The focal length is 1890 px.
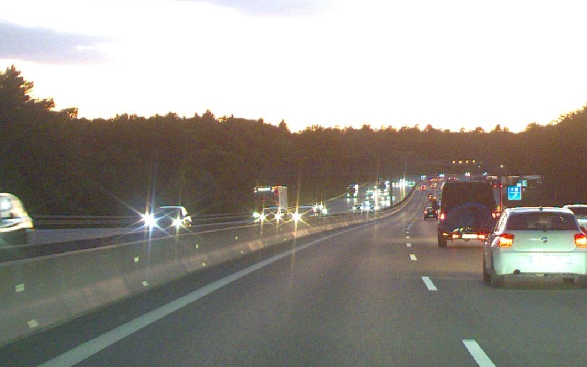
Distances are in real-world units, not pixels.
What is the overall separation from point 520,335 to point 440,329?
1420 millimetres

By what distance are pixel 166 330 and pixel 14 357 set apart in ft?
14.2

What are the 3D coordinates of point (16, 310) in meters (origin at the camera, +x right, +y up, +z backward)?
(-2.92, -1.34, -20.14)

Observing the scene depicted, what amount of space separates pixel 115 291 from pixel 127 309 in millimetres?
601

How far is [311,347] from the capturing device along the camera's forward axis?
784 inches

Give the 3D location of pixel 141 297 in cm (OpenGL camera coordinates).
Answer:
(-232, -172, -2894)

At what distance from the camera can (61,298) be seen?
22.9 m

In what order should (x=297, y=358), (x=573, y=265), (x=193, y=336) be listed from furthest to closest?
(x=573, y=265)
(x=193, y=336)
(x=297, y=358)

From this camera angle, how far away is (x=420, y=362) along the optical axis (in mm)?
18283

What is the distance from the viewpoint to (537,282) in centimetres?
3189

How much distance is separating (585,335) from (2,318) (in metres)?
6.89

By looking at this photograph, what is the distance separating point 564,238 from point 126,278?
7485mm

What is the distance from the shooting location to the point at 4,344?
18908mm

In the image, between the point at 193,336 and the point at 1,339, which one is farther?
the point at 193,336

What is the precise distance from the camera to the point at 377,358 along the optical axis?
18.8m

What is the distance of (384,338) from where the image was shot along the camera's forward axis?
21.5 metres

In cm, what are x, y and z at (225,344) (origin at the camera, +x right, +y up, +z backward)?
(-74, -173, -2051)

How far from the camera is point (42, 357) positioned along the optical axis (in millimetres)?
18476

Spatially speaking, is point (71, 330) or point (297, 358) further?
point (71, 330)

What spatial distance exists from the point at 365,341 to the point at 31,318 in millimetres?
3654

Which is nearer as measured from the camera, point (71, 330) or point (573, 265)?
point (71, 330)

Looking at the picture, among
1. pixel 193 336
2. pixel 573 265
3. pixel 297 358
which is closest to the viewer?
pixel 297 358

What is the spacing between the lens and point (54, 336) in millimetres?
21359
